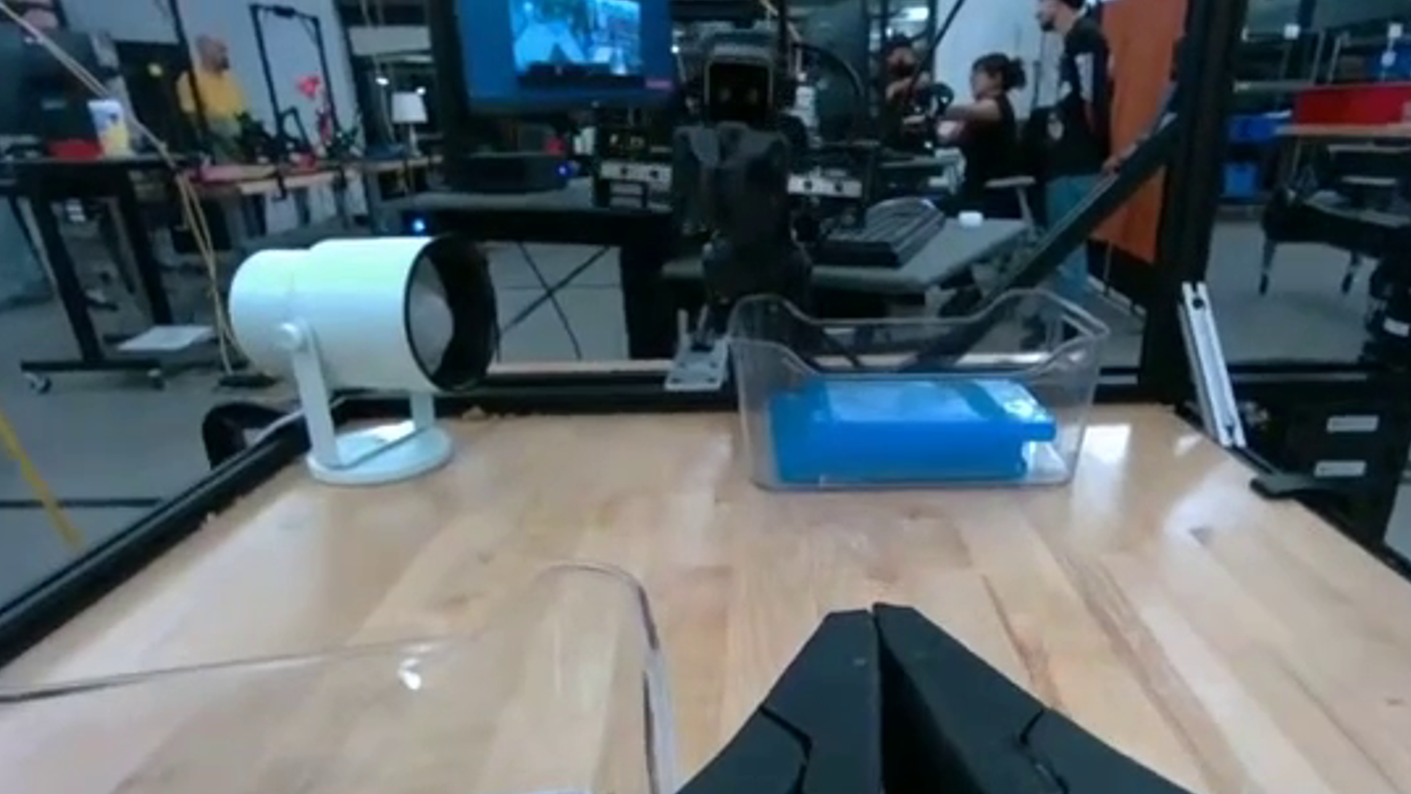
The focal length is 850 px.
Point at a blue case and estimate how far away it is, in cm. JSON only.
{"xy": [863, 429], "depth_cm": 60.1}
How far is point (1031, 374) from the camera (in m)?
0.595
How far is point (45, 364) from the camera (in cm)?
349.4
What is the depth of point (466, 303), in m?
0.651
